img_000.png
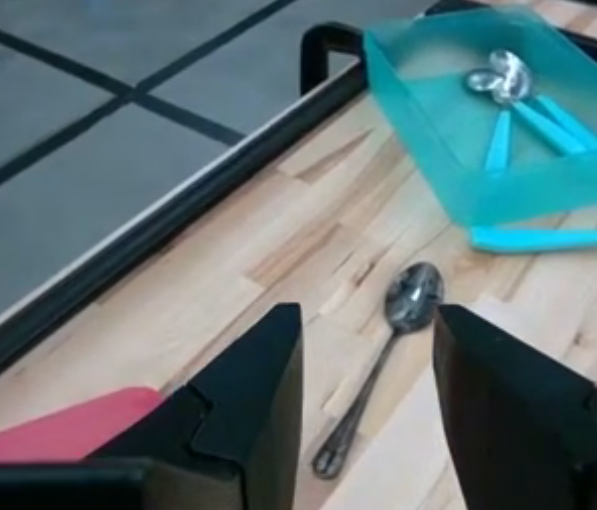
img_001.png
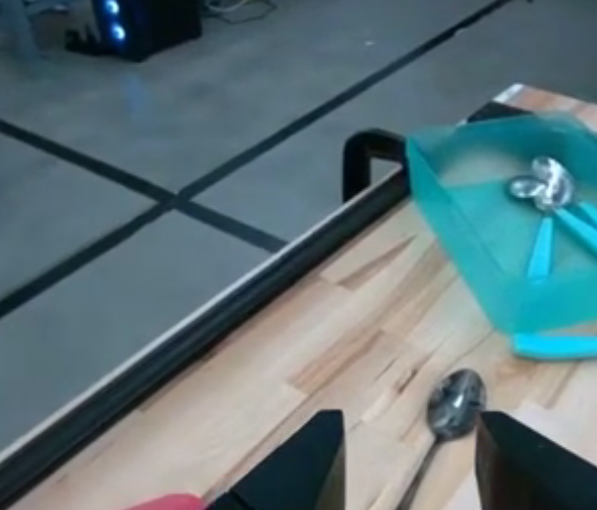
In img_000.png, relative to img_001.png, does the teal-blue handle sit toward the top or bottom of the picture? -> Top.
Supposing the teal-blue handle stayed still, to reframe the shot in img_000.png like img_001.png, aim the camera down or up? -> Up.
